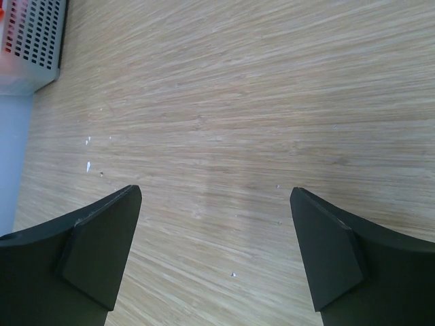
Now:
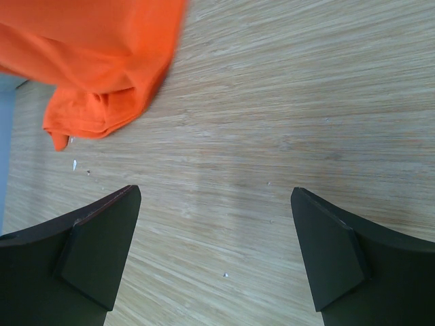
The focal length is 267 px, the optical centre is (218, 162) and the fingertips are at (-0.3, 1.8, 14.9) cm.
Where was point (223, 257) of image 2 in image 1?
[231, 257]
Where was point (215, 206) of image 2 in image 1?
[225, 208]
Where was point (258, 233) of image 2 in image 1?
[266, 234]
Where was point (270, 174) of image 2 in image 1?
[279, 177]
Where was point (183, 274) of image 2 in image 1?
[191, 274]
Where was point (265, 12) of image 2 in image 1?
[278, 26]
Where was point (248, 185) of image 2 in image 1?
[258, 187]
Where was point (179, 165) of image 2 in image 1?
[191, 168]
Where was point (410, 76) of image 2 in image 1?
[414, 87]
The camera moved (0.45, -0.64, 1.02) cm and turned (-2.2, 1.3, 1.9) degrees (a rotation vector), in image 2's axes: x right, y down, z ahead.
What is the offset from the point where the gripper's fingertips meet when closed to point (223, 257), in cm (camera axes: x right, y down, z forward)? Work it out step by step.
In image 1: (231, 257)
Lens distortion: small
Without the rotation = (231, 257) rotated by (2.2, -1.3, -1.9) degrees = (228, 245)
Shift in y = 245 - 257 = -12 px
Pixels from centre = 245 - 162 = 83 px
Depth = (focal length × move down - pixels from centre × move ahead) / shift = (267 × (-0.64) - 83 × 1.02) / (-12) = (-170.88 - 84.66) / (-12) = -255.54 / (-12) = 21.3 cm
Right of the camera = (x - centre x) × depth / focal length = (223 - 218) × 21.3 / 267 = 0.4 cm
Down from the camera = (y - centre y) × depth / focal length = (257 - 162) × 21.3 / 267 = 7.6 cm
From the fingertips = (right, down, depth) - fingertips = (0.4, 7.6, 21.3) - (-0.3, 1.8, 14.9) = (0.7, 5.8, 6.4) cm
Would the fingertips close on that exact spot? no
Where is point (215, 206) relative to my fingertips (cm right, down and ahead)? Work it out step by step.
In image 1: (225, 208)
Lens distortion: small
Without the rotation = (225, 208) rotated by (2.2, -1.3, -1.9) degrees = (220, 197)
Shift in y = 197 - 206 = -9 px, too small to triangulate
Estimated depth ≈ 22.4 cm
Right of the camera = (x - centre x) × depth / focal length = (215 - 218) × 22.4 / 267 = -0.3 cm
Down from the camera = (y - centre y) × depth / focal length = (206 - 162) × 22.4 / 267 = 3.7 cm
From the fingertips = (right, down, depth) - fingertips = (-0.3, 3.7, 22.4) - (-0.3, 1.8, 14.9) = (0.0, 1.9, 7.5) cm
Would the fingertips close on that exact spot? no
